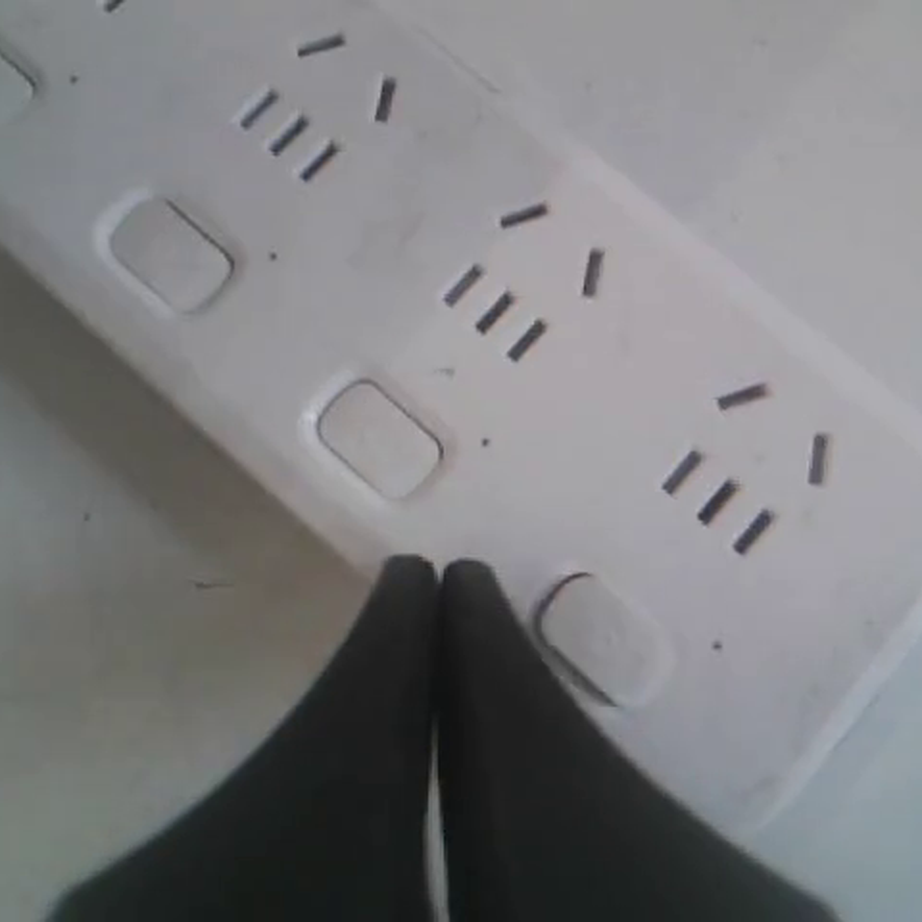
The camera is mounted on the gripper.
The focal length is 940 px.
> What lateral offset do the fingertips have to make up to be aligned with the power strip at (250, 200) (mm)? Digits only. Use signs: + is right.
-28
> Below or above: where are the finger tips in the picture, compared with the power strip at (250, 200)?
Below.
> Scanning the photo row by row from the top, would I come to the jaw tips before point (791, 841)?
Yes.
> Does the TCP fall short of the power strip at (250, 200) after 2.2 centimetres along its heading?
Yes.
